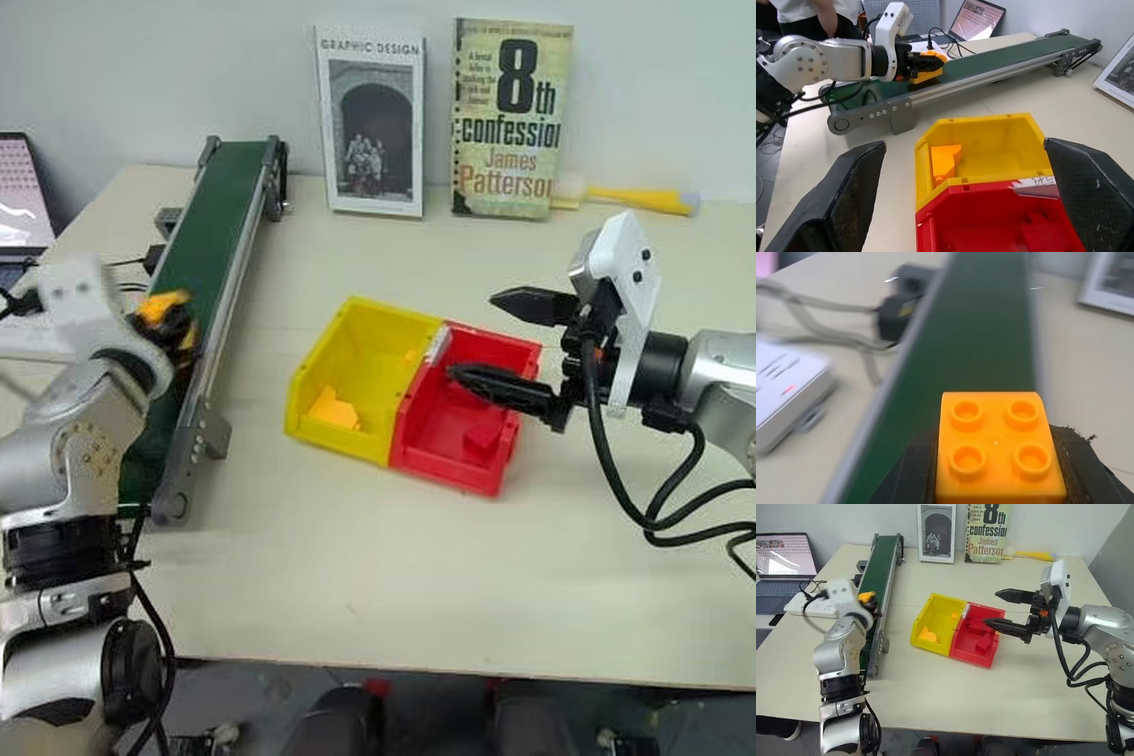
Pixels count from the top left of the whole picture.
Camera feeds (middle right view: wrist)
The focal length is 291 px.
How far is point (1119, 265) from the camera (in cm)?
42.4
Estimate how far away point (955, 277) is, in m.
0.297
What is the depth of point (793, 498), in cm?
19.2
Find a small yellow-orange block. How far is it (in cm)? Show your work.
Pixel: (995, 450)
Opposite edges: (937, 465), (1058, 465)
Span in pixels = 1058 - 937 = 121 px
Physical span ≈ 3.1 cm
Distance = focal length × physical span / span in pixels = 291 × 3.1 / 121 = 7.5 cm
